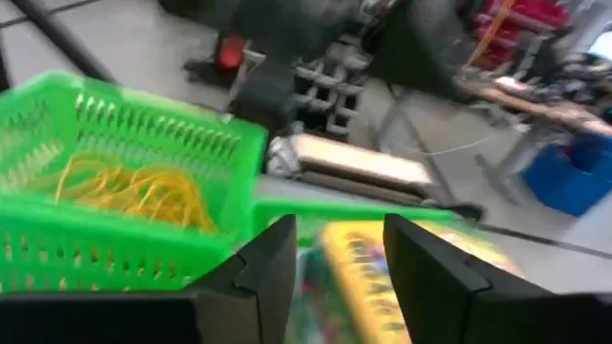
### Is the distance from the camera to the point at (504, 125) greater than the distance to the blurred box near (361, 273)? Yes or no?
yes

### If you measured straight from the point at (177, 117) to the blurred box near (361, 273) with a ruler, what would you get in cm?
16.4

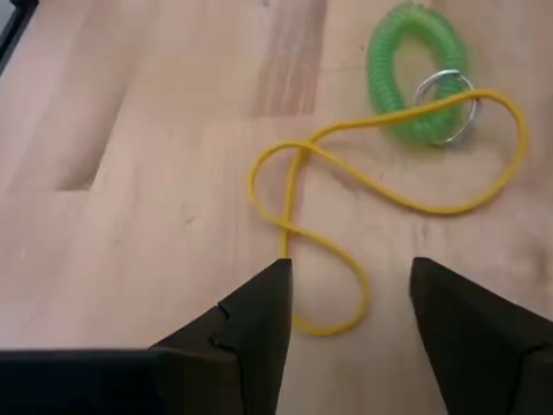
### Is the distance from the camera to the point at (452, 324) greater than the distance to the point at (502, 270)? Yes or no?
no

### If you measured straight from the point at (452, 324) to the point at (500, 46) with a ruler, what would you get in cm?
10.4

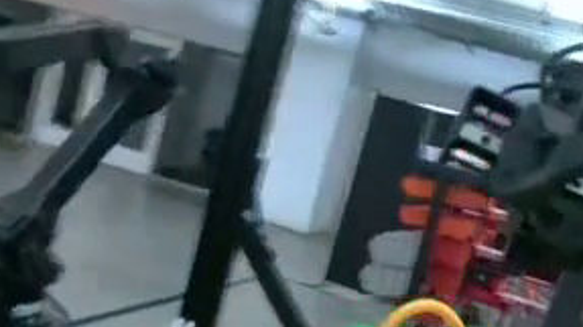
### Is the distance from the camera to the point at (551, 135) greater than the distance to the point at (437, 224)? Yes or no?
no

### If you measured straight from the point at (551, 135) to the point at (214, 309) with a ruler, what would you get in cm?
45.7

